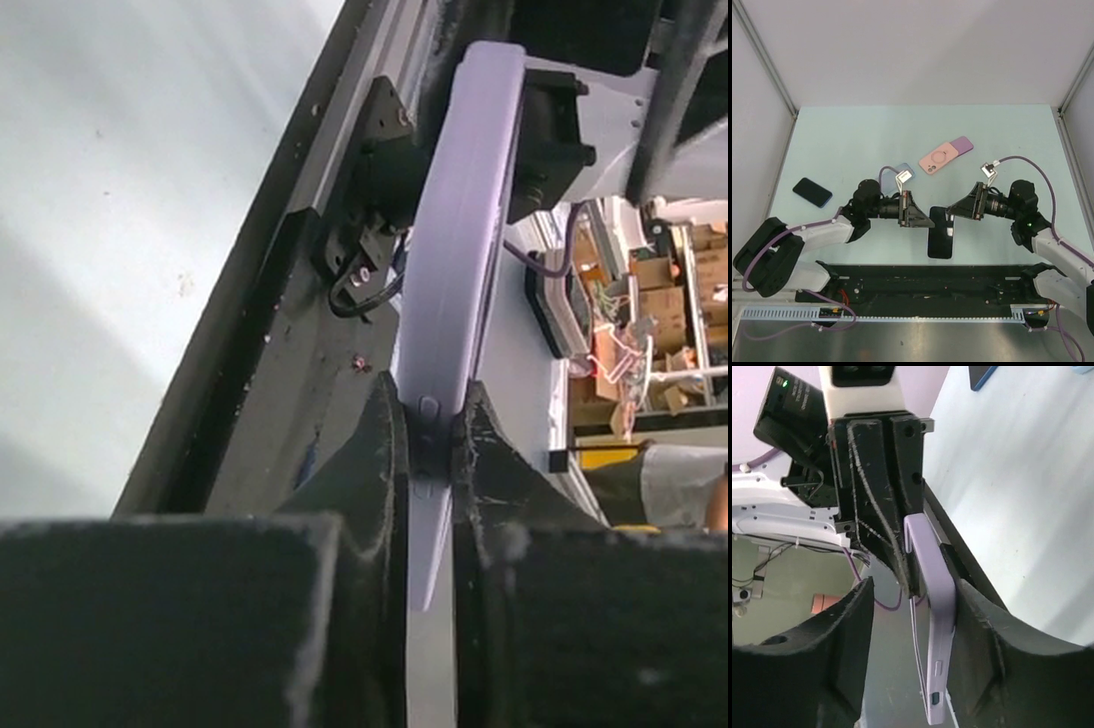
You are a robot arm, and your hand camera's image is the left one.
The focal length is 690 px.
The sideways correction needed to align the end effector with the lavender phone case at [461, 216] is 0.5 centimeters to the right.
